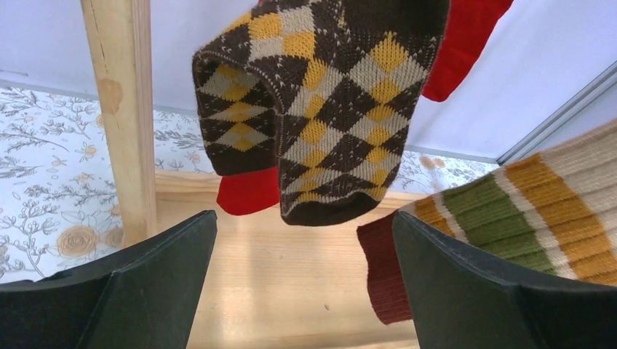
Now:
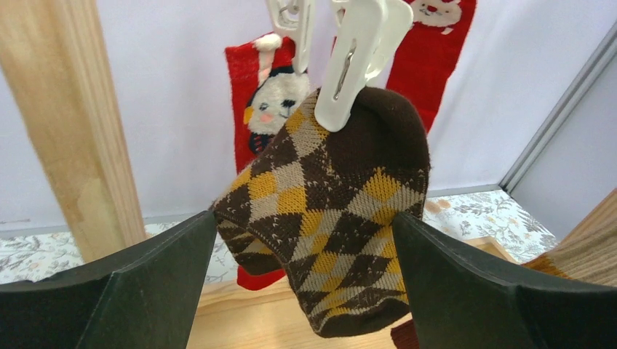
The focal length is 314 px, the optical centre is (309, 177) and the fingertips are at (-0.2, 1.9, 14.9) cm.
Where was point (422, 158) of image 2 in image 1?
[439, 23]
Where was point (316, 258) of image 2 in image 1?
[306, 124]
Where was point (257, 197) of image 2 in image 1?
[259, 37]
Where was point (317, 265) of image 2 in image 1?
[306, 133]
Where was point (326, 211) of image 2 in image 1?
[329, 69]
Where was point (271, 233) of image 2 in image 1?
[274, 73]
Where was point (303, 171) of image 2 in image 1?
[313, 17]
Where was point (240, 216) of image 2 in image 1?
[237, 55]
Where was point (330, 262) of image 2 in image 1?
[319, 133]
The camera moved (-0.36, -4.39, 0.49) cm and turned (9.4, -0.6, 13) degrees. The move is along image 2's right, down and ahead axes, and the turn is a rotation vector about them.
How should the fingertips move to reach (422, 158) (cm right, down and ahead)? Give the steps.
In image 1: (439, 23)
Lens distortion: small
With the camera's turn undone = (439, 23) rotated by (-9.4, 0.6, -13) degrees = (404, 59)
Shift in y = 59 - 158 = -99 px
Pixels from centre = 59 - 177 = -118 px
Depth = (focal length * move down - pixels from centre * move ahead) / shift = (314 * (-4.39) - (-118) * 0.49) / (-99) = (-1378.46 - (-57.82)) / (-99) = -1320.64 / (-99) = 13.3 cm
Right of the camera = (x - centre x) * depth / focal length = (422 - 309) * 13.3 / 314 = 4.8 cm
Down from the camera = (y - centre y) * depth / focal length = (158 - 177) * 13.3 / 314 = -0.8 cm
Offset = (right, down, depth) - fingertips = (4.8, -0.8, 13.3) - (-0.2, 1.9, 14.9) = (5.0, -2.7, -1.6) cm
Is that point where the fingertips would close? no
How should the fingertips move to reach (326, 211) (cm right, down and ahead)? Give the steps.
In image 1: (329, 69)
Lens distortion: small
With the camera's turn undone = (329, 69) rotated by (-9.4, 0.6, -13) degrees = (313, 122)
Shift in y = 122 - 211 = -89 px
Pixels from centre = 122 - 177 = -55 px
Depth = (focal length * move down - pixels from centre * move ahead) / shift = (314 * (-4.39) - (-55) * 0.49) / (-89) = (-1378.46 - (-26.95)) / (-89) = -1351.51 / (-89) = 15.2 cm
Right of the camera = (x - centre x) * depth / focal length = (326 - 309) * 15.2 / 314 = 0.8 cm
Down from the camera = (y - centre y) * depth / focal length = (211 - 177) * 15.2 / 314 = 1.6 cm
Offset = (right, down, depth) - fingertips = (0.8, 1.6, 15.2) - (-0.2, 1.9, 14.9) = (1.0, -0.3, 0.3) cm
Is that point where the fingertips would close? yes
